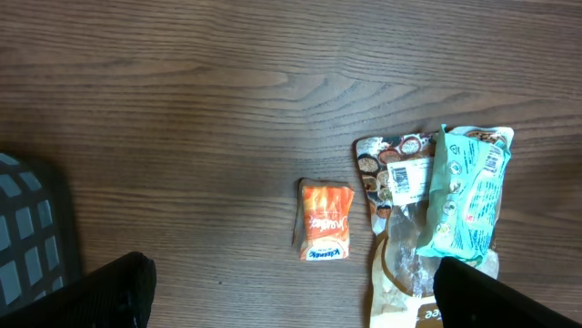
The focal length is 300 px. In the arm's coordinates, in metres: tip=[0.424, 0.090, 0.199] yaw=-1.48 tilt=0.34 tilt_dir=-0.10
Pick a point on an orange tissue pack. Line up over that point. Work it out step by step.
Orange tissue pack: pixel (326, 220)
Going straight down, the gripper lands at: (277, 173)
Error right in the image ~ 0.045 m
Error up in the image ~ -0.039 m
Image right, in the arm's axes = (cos(yaw), sin(yaw)) = (cos(-1.48), sin(-1.48)) = (0.091, -0.996)
Image up, in the arm's axes = (-sin(yaw), cos(yaw)) = (0.996, 0.091)
Move = error right * image right + error up * image up = 0.045 * (0.091, -0.996) + (-0.039) * (0.996, 0.091) = (-0.035, -0.048) m
New position = tip + move = (0.424, 0.090) + (-0.035, -0.048) = (0.389, 0.042) m
Distance to move = sqrt((-0.035)**2 + (-0.048)**2) = 0.059 m
Lined up before moving (within 0.02 m)? 0.059 >= 0.02, so no
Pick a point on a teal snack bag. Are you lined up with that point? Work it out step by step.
Teal snack bag: pixel (466, 197)
Going straight down, the gripper lands at: (277, 173)
Error right in the image ~ 0.165 m
Error up in the image ~ -0.013 m
Image right, in the arm's axes = (cos(yaw), sin(yaw)) = (cos(-1.48), sin(-1.48)) = (0.091, -0.996)
Image up, in the arm's axes = (-sin(yaw), cos(yaw)) = (0.996, 0.091)
Move = error right * image right + error up * image up = 0.165 * (0.091, -0.996) + (-0.013) * (0.996, 0.091) = (0.002, -0.166) m
New position = tip + move = (0.424, 0.090) + (0.002, -0.166) = (0.426, -0.076) m
Distance to move = sqrt(0.002**2 + (-0.166)**2) = 0.166 m
Lined up (within 0.02 m)? 0.166 >= 0.02, so no
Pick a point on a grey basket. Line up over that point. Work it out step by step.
Grey basket: pixel (27, 227)
Going straight down, the gripper lands at: (277, 173)
Error right in the image ~ -0.184 m
Error up in the image ~ -0.029 m
Image right, in the arm's axes = (cos(yaw), sin(yaw)) = (cos(-1.48), sin(-1.48)) = (0.091, -0.996)
Image up, in the arm's axes = (-sin(yaw), cos(yaw)) = (0.996, 0.091)
Move = error right * image right + error up * image up = -0.184 * (0.091, -0.996) + (-0.029) * (0.996, 0.091) = (-0.046, 0.181) m
New position = tip + move = (0.424, 0.090) + (-0.046, 0.181) = (0.378, 0.271) m
Distance to move = sqrt((-0.046)**2 + 0.181**2) = 0.187 m
Lined up before moving (within 0.02 m)? 0.187 >= 0.02, so no
